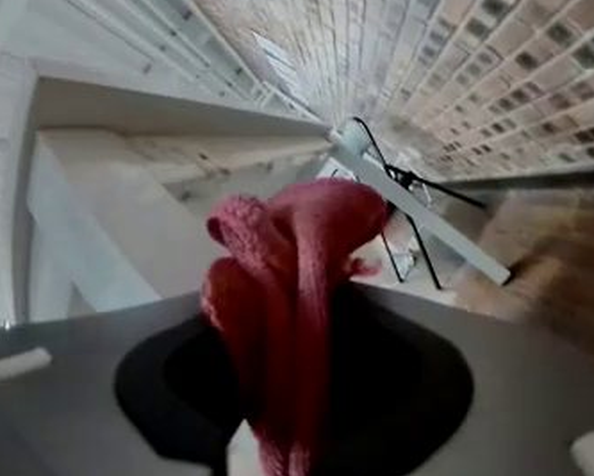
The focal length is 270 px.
Is the spot at (200, 148) more in the foreground than the spot at (288, 352)? Write 1 for yes and 0 for no. 0
Give me the depth of the cloth at (288, 270). Use inches. No need to be exact. Digits only. 4
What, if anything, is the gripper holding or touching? The gripper appears to be holding a bunched red cloth.
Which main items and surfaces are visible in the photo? Red cloth, black gripper, brick wall, white surfaces, brown surface
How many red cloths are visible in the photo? One
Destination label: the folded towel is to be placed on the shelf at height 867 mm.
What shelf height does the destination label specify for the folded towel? 867 mm
